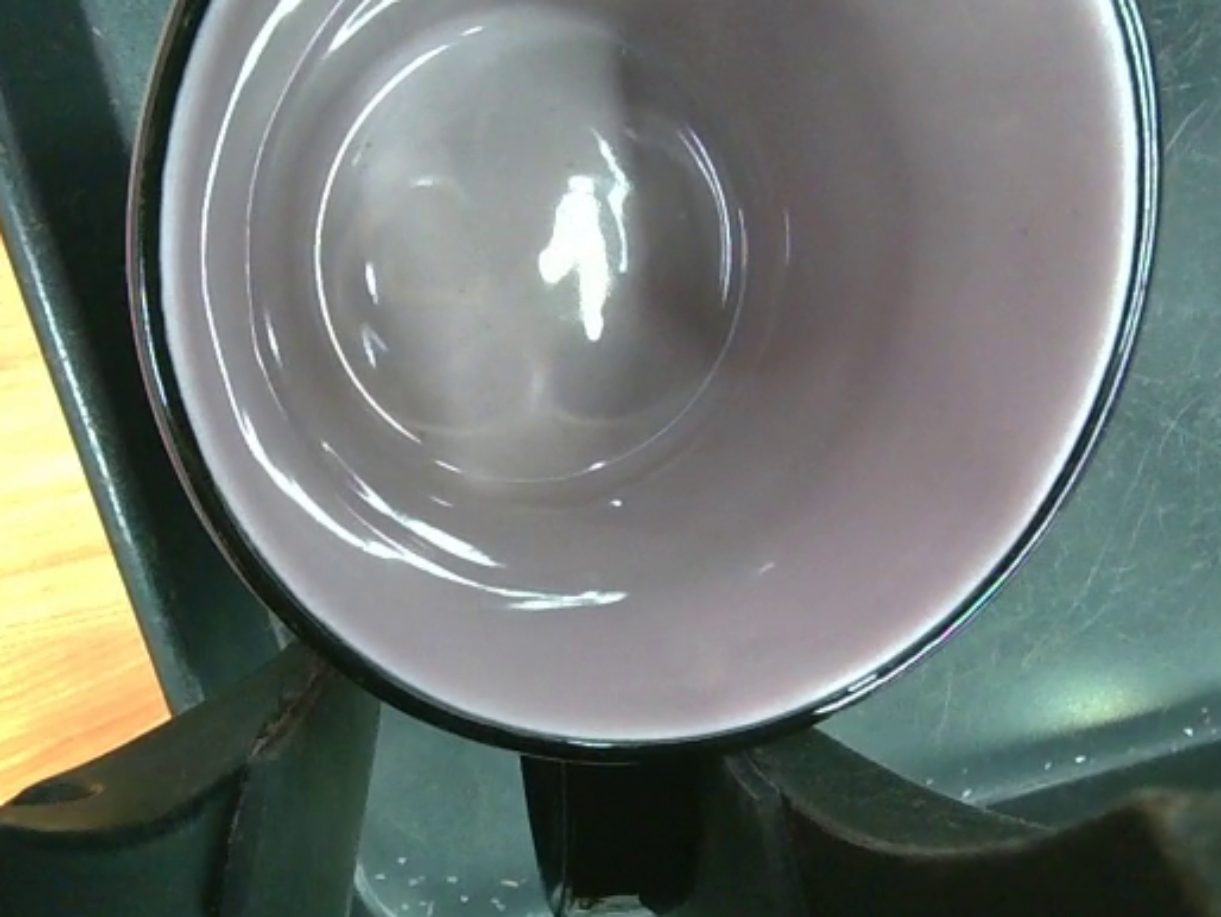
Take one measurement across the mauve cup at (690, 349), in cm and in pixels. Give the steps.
Physical size ≈ 9.6 cm
Edge pixels: (143, 349), (1129, 349)
Size in the image = 1129 - 143 = 986 px
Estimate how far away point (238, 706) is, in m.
0.099
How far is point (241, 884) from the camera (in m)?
0.076
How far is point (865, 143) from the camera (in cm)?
10.9
